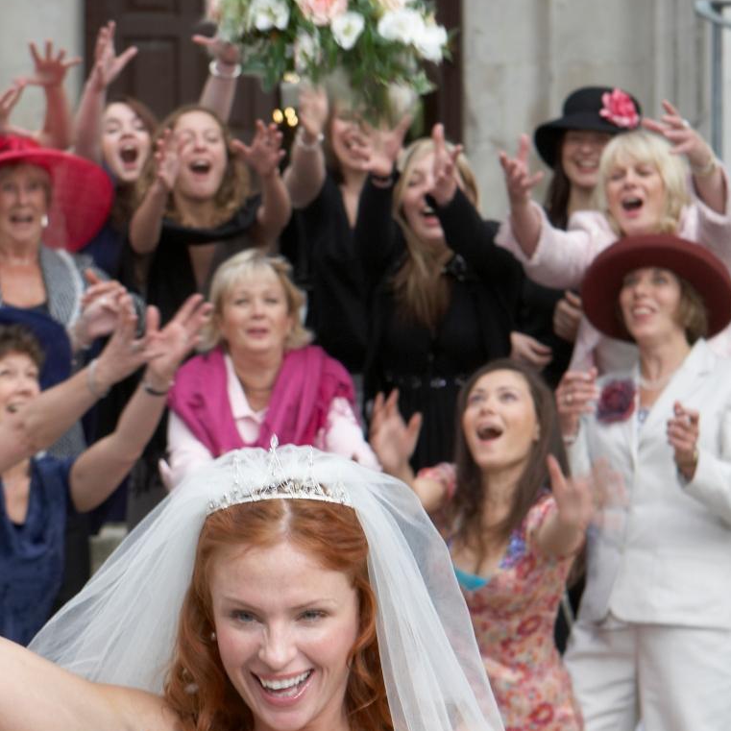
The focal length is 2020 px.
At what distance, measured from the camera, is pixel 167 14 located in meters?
12.5

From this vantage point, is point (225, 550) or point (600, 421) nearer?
point (225, 550)

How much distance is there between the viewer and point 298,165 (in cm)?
663

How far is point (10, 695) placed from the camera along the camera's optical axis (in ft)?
9.27

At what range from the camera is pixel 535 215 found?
623cm

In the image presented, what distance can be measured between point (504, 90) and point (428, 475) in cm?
701

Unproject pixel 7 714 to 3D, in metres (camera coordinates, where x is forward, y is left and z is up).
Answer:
(2.82, 0.50, -0.49)

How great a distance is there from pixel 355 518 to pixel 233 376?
2912 mm

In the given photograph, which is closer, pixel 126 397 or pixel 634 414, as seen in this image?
pixel 634 414

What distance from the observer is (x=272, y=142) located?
6.41 m

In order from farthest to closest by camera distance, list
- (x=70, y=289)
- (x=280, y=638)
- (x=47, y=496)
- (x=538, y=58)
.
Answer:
(x=538, y=58) → (x=70, y=289) → (x=47, y=496) → (x=280, y=638)

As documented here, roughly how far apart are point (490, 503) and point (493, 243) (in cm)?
120

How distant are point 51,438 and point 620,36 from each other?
782 centimetres

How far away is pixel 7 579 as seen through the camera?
5.03 meters

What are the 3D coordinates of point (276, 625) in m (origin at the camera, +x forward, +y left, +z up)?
(2.84, 0.13, -0.37)

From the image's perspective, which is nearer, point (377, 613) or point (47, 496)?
point (377, 613)

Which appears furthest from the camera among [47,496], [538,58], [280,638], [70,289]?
[538,58]

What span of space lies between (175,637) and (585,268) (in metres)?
3.44

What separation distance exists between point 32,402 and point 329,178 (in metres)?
2.10

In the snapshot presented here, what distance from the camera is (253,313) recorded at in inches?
228

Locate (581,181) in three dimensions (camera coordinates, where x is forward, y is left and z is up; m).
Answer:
(7.01, -0.74, 0.63)

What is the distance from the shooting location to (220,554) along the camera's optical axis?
2.93 metres

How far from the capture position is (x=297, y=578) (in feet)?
9.40
